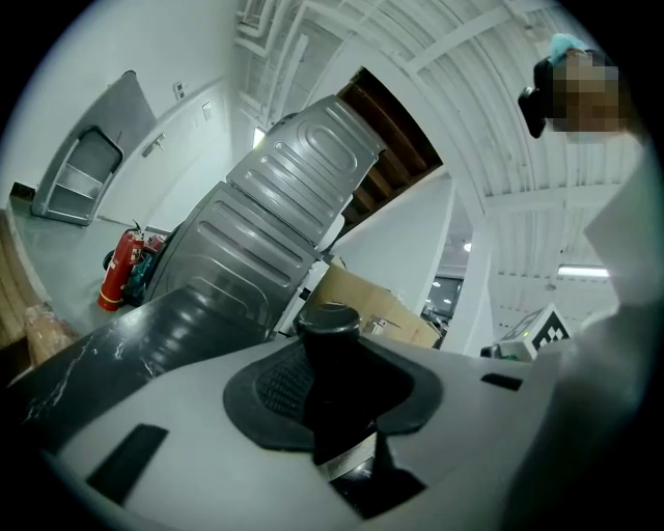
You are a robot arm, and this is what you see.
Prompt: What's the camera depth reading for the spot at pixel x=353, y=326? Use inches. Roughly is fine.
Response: 4

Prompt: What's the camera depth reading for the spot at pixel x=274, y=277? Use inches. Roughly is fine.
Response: 24

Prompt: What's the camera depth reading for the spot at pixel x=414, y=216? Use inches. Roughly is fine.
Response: 60

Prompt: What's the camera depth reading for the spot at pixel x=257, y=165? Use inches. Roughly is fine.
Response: 21

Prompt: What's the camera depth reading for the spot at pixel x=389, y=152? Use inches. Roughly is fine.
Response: 58

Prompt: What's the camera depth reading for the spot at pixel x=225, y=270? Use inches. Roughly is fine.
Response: 20

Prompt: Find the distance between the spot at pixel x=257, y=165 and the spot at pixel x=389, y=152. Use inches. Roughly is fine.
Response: 61

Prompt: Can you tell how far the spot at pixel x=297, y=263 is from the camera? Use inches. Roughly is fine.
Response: 25

